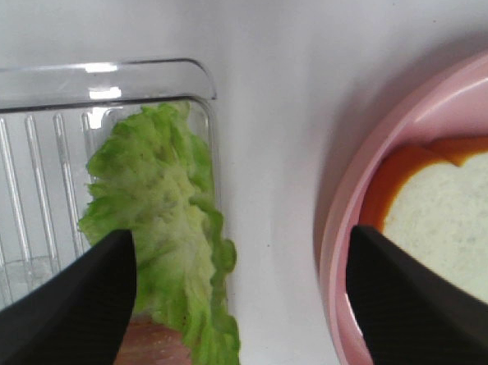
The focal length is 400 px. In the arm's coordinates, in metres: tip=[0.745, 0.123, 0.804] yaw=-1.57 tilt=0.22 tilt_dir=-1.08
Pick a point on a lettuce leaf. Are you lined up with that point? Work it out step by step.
Lettuce leaf: at (153, 189)
Where the gripper would land: (239, 256)
Error right in the picture ≈ -0.025 m
Error up in the picture ≈ 0.002 m
Picture right, in the arm's axes = (cos(yaw), sin(yaw)) = (cos(-1.57), sin(-1.57)) = (0.001, -1.000)
Picture up, in the arm's axes = (-sin(yaw), cos(yaw)) = (1.000, 0.001)
Move = error right · picture right + error up · picture up = -0.025 · (0.001, -1.000) + 0.002 · (1.000, 0.001) = (0.002, 0.025) m
Target = tip + move = (0.745, 0.123) + (0.002, 0.025) = (0.747, 0.148) m
Length of the move = √(0.002² + 0.025²) = 0.025 m
Lined up (within 0.02 m)? 0.025 ≥ 0.02, so no
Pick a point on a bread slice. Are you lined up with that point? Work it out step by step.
Bread slice: at (434, 197)
Where the gripper would land: (239, 256)
Error right in the picture ≈ 0.099 m
Error up in the picture ≈ -0.004 m
Picture right, in the arm's axes = (cos(yaw), sin(yaw)) = (cos(-1.57), sin(-1.57)) = (0.001, -1.000)
Picture up, in the arm's axes = (-sin(yaw), cos(yaw)) = (1.000, 0.001)
Move = error right · picture right + error up · picture up = 0.099 · (0.001, -1.000) + (-0.004) · (1.000, 0.001) = (-0.004, -0.099) m
Target = tip + move = (0.745, 0.123) + (-0.004, -0.099) = (0.741, 0.024) m
Length of the move = √((-0.004)² + (-0.099)²) = 0.099 m
Lined up (within 0.02 m)? 0.099 ≥ 0.02, so no
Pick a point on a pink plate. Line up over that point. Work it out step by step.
Pink plate: at (461, 102)
Where the gripper would land: (239, 256)
Error right in the picture ≈ 0.121 m
Error up in the picture ≈ 0.036 m
Picture right, in the arm's axes = (cos(yaw), sin(yaw)) = (cos(-1.57), sin(-1.57)) = (0.001, -1.000)
Picture up, in the arm's axes = (-sin(yaw), cos(yaw)) = (1.000, 0.001)
Move = error right · picture right + error up · picture up = 0.121 · (0.001, -1.000) + 0.036 · (1.000, 0.001) = (0.036, -0.121) m
Target = tip + move = (0.745, 0.123) + (0.036, -0.121) = (0.781, 0.002) m
Length of the move = √(0.036² + (-0.121)²) = 0.126 m
Lined up before moving (within 0.02 m)? 0.126 ≥ 0.02, so no
